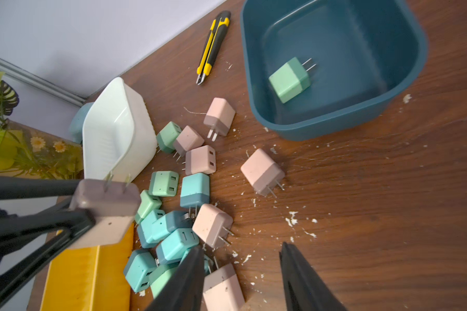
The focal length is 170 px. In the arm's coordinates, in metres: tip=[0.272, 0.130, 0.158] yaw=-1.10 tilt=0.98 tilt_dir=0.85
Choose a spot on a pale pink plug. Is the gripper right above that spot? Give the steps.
Pale pink plug: pixel (263, 174)
Where the gripper would land: (295, 247)
Gap right in the picture ≈ -0.024 m
Gap up in the picture ≈ 0.082 m
Picture right, in the arm's axes = (cos(yaw), sin(yaw)) = (cos(-1.10), sin(-1.10)) = (0.454, -0.891)
Picture up, in the arm's axes = (-sin(yaw), cos(yaw)) = (0.891, 0.454)
Move = gap right · picture right + gap up · picture up = -0.024 · (0.454, -0.891) + 0.082 · (0.891, 0.454) = (0.062, 0.059) m
Goal = tip + move = (0.272, 0.130) + (0.062, 0.059) = (0.334, 0.189) m
Distance to move = √(0.062² + 0.059²) = 0.086 m
Lined up (within 0.02 m)? 0.086 ≥ 0.02, so no
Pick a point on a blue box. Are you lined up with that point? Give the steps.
Blue box: pixel (194, 192)
Where the gripper would land: (295, 247)
Gap right in the picture ≈ -0.140 m
Gap up in the picture ≈ 0.071 m
Picture right, in the arm's axes = (cos(yaw), sin(yaw)) = (cos(-1.10), sin(-1.10)) = (0.454, -0.891)
Picture up, in the arm's axes = (-sin(yaw), cos(yaw)) = (0.891, 0.454)
Move = gap right · picture right + gap up · picture up = -0.140 · (0.454, -0.891) + 0.071 · (0.891, 0.454) = (0.000, 0.157) m
Goal = tip + move = (0.272, 0.130) + (0.000, 0.157) = (0.272, 0.287) m
Distance to move = √(0.000² + 0.157²) = 0.157 m
Lined up (within 0.02 m)? 0.157 ≥ 0.02, so no
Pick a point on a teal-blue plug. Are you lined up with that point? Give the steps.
Teal-blue plug: pixel (141, 266)
Where the gripper would land: (295, 247)
Gap right in the picture ≈ -0.247 m
Gap up in the picture ≈ -0.030 m
Picture right, in the arm's axes = (cos(yaw), sin(yaw)) = (cos(-1.10), sin(-1.10)) = (0.454, -0.891)
Picture up, in the arm's axes = (-sin(yaw), cos(yaw)) = (0.891, 0.454)
Move = gap right · picture right + gap up · picture up = -0.247 · (0.454, -0.891) + (-0.030) · (0.891, 0.454) = (-0.139, 0.206) m
Goal = tip + move = (0.272, 0.130) + (-0.139, 0.206) = (0.133, 0.336) m
Distance to move = √((-0.139)² + 0.206²) = 0.249 m
Lined up (within 0.02 m)? 0.249 ≥ 0.02, so no
